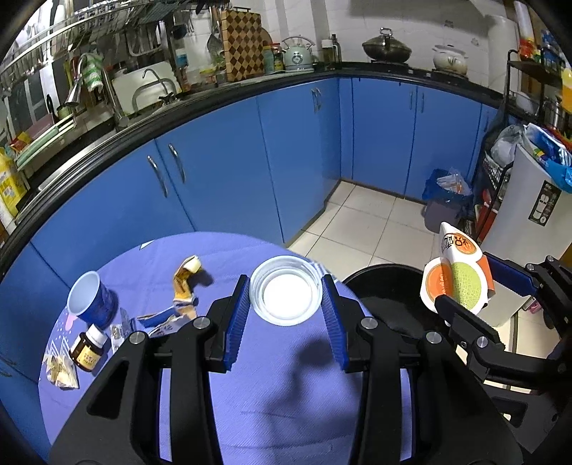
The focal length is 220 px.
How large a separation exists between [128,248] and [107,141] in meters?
0.265

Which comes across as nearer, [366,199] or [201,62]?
[201,62]

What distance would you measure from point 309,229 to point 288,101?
695 mm

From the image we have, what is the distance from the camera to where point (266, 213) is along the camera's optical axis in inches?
34.87

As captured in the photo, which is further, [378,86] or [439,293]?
[378,86]

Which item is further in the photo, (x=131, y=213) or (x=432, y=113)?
(x=432, y=113)

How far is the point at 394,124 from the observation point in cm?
103.4

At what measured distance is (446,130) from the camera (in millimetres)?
859

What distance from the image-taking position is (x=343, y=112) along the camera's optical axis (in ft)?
3.846

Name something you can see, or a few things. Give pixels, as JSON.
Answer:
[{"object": "brown pill bottle", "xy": [88, 347]}, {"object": "blue cup", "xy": [90, 299]}, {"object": "clear plastic cup", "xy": [286, 295]}, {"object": "banana peel", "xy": [185, 279]}]

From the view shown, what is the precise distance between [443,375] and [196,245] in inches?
14.16

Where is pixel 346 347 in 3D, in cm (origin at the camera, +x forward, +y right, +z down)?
(6.6, 2.1, 4.0)

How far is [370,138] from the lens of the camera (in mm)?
1190

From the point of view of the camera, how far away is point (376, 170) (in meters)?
1.308

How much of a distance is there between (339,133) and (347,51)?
80.8cm

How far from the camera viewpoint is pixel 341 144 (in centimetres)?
133.0

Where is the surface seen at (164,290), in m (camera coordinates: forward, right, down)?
(0.280, -0.176, 0.088)

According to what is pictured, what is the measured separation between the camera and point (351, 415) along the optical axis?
0.144 m
